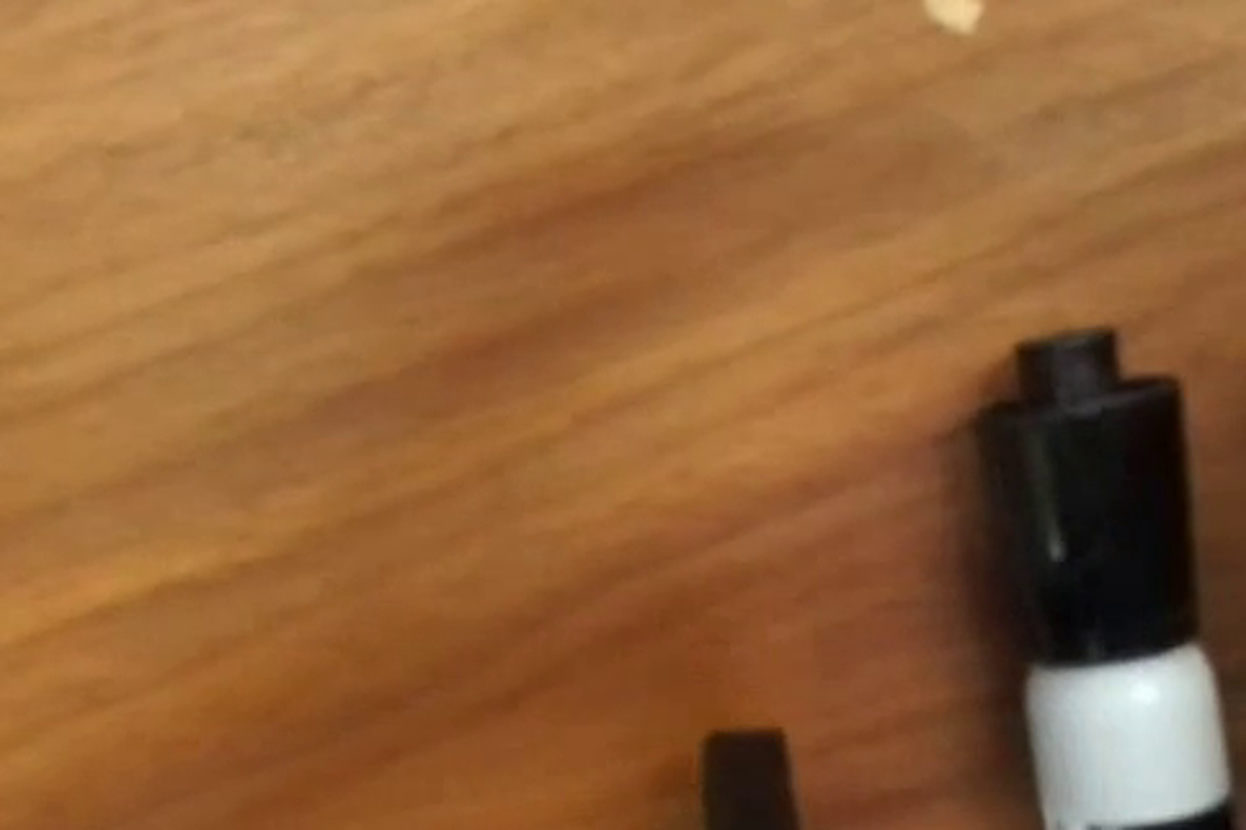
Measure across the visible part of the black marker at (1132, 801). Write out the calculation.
True size ~ 1.5 cm
Opposite edges: (1045, 814), (1229, 788)
Apparent size = sqrt((1229 - 1045)**2 + (814 - 788)**2) = 186 px
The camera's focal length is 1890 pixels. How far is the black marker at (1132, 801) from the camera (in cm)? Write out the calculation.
Depth = focal length * true size / apparent size = 1890 * 1.5 / 186 = 15.2 cm
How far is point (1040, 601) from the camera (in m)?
0.156
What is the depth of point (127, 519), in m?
0.173
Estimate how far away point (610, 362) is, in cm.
17.1
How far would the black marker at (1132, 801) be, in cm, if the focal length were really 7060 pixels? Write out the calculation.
Depth = focal length * true size / apparent size = 7060 * 1.5 / 186 = 56.9 cm
